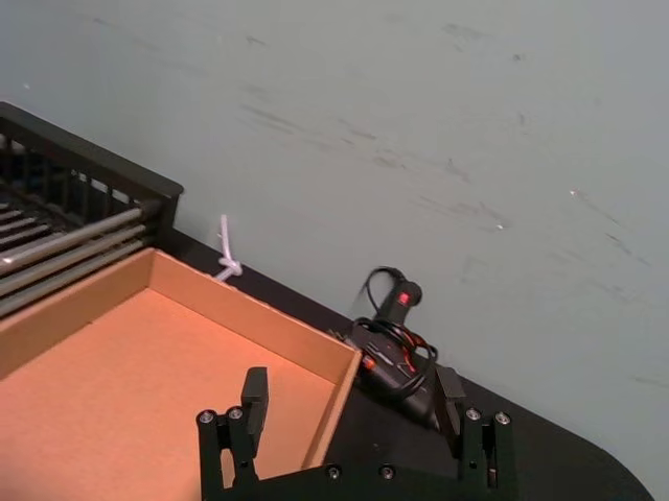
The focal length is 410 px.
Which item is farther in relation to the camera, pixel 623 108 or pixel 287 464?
pixel 623 108

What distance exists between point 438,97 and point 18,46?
0.479m

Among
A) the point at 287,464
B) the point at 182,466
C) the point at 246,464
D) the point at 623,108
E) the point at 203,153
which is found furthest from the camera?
the point at 203,153

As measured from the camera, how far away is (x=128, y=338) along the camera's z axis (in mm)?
315

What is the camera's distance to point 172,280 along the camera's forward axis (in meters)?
0.361

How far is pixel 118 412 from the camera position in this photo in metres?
0.261

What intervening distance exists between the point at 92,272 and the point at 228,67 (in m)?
0.233

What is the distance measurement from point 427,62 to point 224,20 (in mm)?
196

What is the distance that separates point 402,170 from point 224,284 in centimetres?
19.6

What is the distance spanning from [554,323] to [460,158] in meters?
0.190

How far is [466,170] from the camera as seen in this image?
0.380 meters

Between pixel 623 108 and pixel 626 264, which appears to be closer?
pixel 623 108

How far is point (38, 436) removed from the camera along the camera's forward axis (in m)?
0.232

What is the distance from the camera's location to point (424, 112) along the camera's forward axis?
1.221 feet

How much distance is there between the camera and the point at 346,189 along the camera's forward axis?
16.20 inches

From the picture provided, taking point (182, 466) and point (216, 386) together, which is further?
point (216, 386)

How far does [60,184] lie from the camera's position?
1.304 feet

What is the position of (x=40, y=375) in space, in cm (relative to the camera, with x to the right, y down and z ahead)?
(-19.2, 7.7, 26.4)

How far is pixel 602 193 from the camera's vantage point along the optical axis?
0.359 metres

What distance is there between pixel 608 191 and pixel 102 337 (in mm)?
434

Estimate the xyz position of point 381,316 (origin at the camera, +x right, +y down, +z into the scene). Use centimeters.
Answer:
(4.2, 5.8, 39.4)

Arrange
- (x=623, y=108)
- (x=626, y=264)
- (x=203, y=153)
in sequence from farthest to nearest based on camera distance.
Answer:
(x=203, y=153)
(x=626, y=264)
(x=623, y=108)

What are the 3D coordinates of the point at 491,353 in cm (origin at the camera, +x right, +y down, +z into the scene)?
(16.4, 10.3, 43.4)
